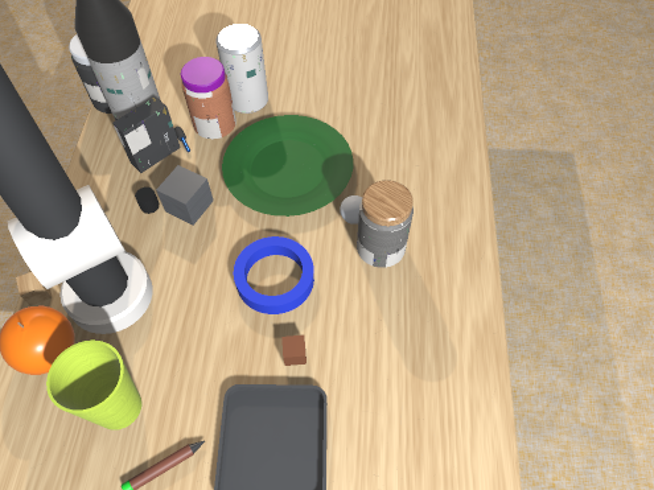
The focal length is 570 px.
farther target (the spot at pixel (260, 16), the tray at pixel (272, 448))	the spot at pixel (260, 16)
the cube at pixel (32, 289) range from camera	726 mm
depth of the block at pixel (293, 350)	682 mm
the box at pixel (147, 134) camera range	827 mm
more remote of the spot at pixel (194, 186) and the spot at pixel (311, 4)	the spot at pixel (311, 4)
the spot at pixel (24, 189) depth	538 mm
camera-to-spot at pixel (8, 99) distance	493 mm
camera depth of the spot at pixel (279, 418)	662 mm
